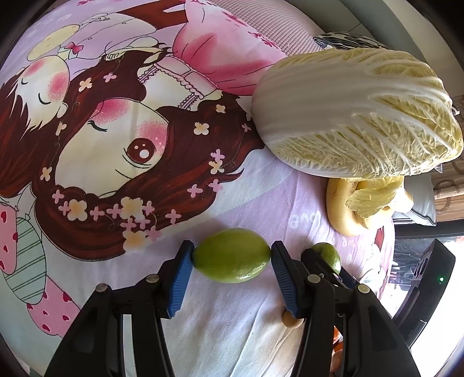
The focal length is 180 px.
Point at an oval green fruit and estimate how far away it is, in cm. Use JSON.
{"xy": [232, 255], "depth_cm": 10.7}
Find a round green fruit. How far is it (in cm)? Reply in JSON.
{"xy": [326, 250], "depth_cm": 17.0}
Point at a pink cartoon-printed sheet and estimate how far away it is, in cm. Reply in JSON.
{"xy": [134, 157], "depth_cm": 11.0}
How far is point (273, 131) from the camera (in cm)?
12.8
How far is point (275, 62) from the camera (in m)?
0.19
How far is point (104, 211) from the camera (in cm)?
9.9
